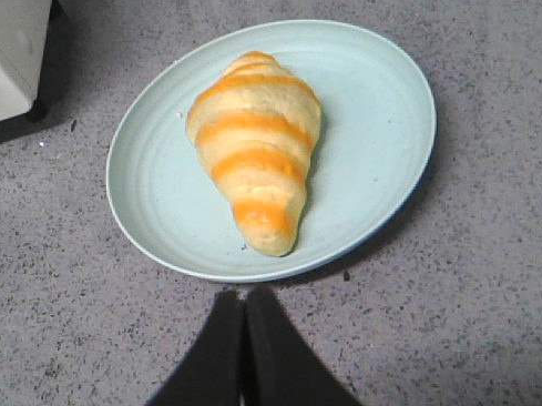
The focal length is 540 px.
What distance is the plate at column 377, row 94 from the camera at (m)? 0.343 m
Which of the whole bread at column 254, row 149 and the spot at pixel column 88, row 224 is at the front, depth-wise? the whole bread at column 254, row 149
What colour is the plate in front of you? Pale blue-green
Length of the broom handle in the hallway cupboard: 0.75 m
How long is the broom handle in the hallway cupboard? The broom handle in the hallway cupboard is 0.75 m long.
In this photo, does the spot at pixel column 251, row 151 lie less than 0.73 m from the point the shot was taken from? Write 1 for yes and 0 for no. 1
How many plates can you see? One plate
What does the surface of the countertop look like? The countertop is grey with a fine speckled texture.
